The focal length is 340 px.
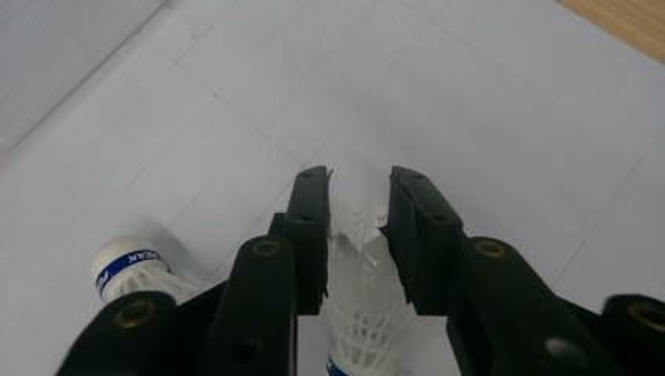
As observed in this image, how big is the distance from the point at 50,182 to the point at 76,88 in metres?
0.051

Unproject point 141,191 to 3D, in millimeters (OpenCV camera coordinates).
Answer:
(-92, 2, 164)

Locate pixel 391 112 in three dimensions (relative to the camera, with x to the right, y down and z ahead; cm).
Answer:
(2.9, -3.7, 16.8)

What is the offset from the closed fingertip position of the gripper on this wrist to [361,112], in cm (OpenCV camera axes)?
(0.6, -4.4, 5.6)

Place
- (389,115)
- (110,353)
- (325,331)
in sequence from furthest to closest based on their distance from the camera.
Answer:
(389,115) > (325,331) > (110,353)

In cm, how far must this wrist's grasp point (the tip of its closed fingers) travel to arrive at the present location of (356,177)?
5.1

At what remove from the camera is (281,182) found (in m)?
0.162

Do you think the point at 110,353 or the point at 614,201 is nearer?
the point at 110,353

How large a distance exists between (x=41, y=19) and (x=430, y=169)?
22.3 centimetres

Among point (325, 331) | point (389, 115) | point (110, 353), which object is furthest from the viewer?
point (389, 115)

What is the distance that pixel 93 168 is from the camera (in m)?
0.168

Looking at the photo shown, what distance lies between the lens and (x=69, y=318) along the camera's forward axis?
0.501 feet

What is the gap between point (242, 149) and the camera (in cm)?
16.7

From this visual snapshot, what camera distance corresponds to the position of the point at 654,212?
153 millimetres

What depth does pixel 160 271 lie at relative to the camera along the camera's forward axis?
13.5 centimetres

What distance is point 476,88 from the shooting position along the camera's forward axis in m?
0.169

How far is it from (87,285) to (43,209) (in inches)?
1.79

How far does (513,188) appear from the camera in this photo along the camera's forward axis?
0.516 feet

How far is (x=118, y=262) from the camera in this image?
0.132 meters

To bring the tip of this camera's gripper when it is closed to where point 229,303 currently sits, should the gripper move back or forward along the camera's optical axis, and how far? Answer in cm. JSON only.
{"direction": "back", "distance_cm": 5.5}

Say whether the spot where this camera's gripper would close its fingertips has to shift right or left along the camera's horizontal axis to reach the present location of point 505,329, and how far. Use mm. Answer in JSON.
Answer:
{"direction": "right", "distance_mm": 18}

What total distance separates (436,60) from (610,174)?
0.098 metres

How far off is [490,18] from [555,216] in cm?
10.6

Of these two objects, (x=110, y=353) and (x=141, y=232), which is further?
(x=141, y=232)

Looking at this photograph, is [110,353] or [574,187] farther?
[574,187]

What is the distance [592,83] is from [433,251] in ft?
0.506

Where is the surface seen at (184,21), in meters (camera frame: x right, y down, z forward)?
(-0.080, -0.091, 0.184)
